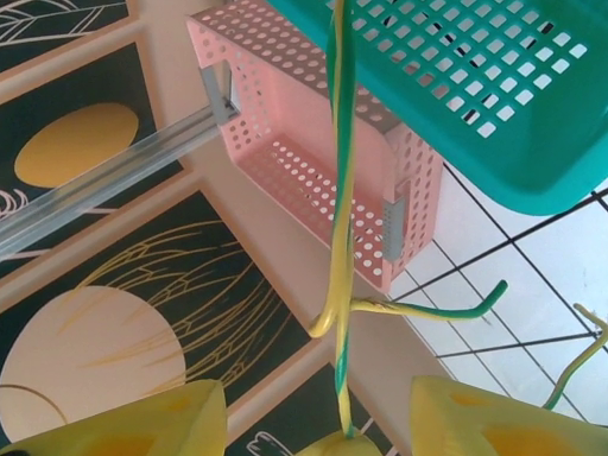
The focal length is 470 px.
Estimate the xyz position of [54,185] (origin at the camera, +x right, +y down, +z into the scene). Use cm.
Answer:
(-37.4, -6.3, 69.8)

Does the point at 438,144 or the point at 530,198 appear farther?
the point at 438,144

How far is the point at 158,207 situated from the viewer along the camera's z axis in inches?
30.09

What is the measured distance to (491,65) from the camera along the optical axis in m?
0.245

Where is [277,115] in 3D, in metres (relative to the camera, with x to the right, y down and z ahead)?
(-0.035, -0.146, 0.613)

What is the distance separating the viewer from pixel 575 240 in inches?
13.58

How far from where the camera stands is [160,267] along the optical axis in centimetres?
73.6

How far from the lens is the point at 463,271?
48.8 cm

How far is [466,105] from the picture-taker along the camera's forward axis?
0.240 m

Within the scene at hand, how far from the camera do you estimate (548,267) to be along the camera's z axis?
0.385 m

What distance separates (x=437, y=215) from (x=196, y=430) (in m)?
0.426

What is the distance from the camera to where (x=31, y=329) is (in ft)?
2.220

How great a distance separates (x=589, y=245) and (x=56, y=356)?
2.226ft

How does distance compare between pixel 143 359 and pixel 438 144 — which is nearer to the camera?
pixel 438 144

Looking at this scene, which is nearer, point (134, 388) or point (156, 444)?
point (156, 444)

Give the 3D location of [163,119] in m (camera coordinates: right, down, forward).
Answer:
(-0.223, -0.172, 0.744)

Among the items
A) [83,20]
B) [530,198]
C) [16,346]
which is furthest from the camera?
[16,346]

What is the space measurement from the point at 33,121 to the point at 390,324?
56.7cm

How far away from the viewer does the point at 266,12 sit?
459 millimetres

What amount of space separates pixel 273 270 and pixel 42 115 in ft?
1.276

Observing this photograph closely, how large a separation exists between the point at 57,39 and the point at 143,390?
473 millimetres

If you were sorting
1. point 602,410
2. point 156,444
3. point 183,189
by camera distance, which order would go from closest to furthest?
point 156,444 < point 602,410 < point 183,189

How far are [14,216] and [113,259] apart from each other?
5.98 inches
